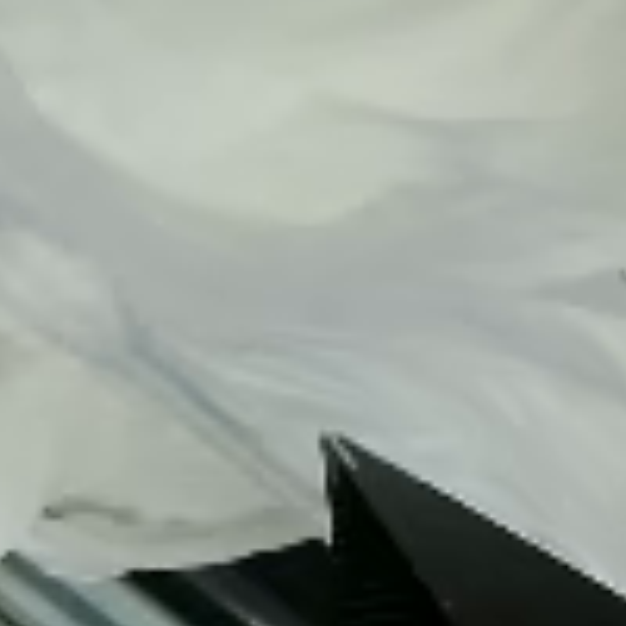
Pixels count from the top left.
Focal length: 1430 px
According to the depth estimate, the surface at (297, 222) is 45.7 cm from the camera.
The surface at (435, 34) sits 47.2 cm from the camera.
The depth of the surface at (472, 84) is 47.4 cm.
